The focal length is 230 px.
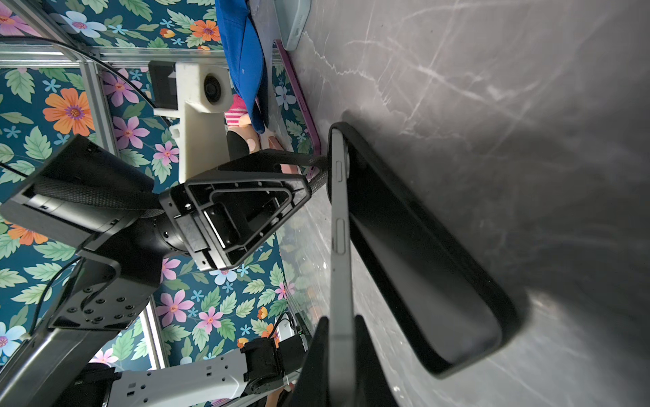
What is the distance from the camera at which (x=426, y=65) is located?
96 mm

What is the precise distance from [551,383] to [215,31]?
2.819 feet

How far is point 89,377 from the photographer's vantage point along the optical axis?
33.2cm

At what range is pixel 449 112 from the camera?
0.091 m

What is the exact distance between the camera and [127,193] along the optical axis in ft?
0.595

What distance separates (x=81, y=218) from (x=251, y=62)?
335 millimetres

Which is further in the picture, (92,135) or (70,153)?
(92,135)

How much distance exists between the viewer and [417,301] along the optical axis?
0.130 meters

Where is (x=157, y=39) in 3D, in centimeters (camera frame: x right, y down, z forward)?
(-50.2, -40.6, 62.6)

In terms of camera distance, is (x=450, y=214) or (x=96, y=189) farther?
(x=96, y=189)

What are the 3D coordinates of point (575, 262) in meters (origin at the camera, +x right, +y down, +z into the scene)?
(0.067, 0.017, 0.065)

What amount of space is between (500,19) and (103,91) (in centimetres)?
96.5

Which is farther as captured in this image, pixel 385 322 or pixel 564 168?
pixel 385 322

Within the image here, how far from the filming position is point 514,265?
0.080m

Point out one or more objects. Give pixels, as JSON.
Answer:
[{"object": "black phone case", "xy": [421, 264]}]

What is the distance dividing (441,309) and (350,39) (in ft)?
0.508

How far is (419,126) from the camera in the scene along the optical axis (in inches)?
4.19

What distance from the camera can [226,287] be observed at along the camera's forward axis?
776 millimetres
